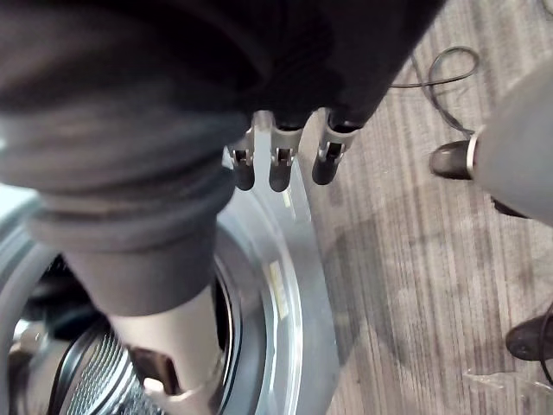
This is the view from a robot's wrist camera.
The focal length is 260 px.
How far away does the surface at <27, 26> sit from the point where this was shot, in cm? 3.4
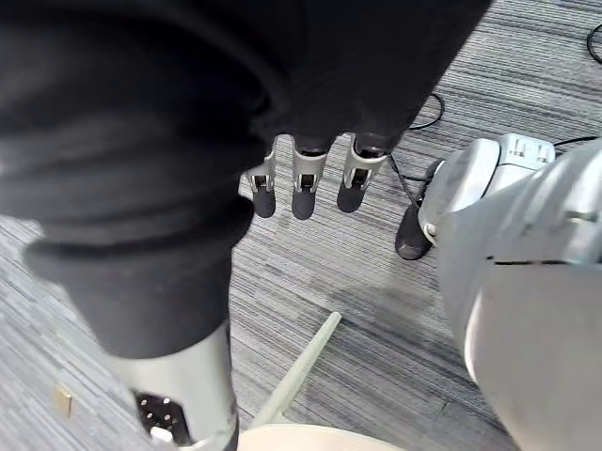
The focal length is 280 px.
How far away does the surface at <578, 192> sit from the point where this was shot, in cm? 12.4
